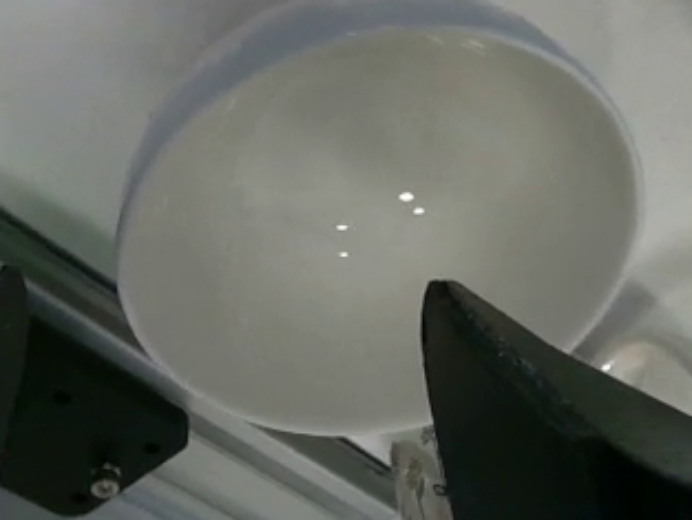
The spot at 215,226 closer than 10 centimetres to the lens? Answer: No.
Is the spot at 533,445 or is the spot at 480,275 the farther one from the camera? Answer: The spot at 480,275.
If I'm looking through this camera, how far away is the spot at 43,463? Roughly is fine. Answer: Approximately 31 centimetres.
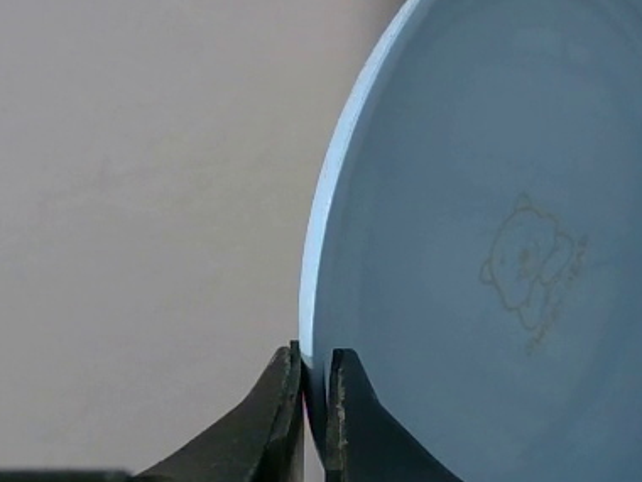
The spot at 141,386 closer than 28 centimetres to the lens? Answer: No.
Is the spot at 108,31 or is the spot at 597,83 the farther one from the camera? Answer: The spot at 108,31.
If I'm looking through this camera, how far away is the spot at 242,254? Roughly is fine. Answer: Approximately 60 centimetres.
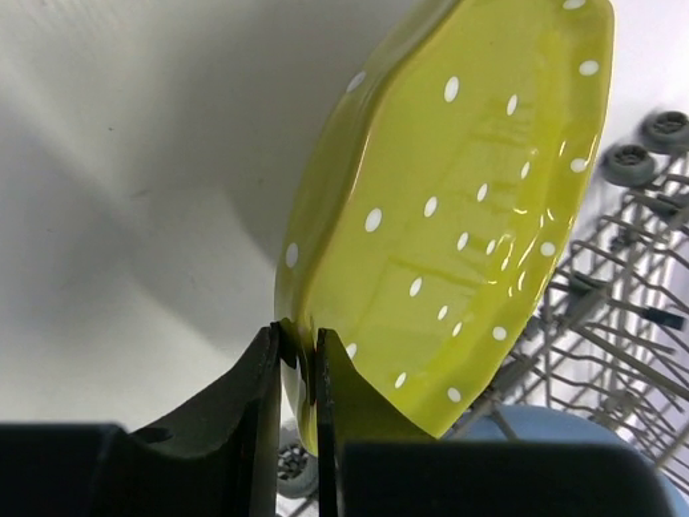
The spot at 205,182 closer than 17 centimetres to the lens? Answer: No.
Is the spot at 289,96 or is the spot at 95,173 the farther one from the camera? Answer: The spot at 289,96.
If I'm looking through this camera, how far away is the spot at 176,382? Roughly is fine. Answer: Approximately 26 centimetres.
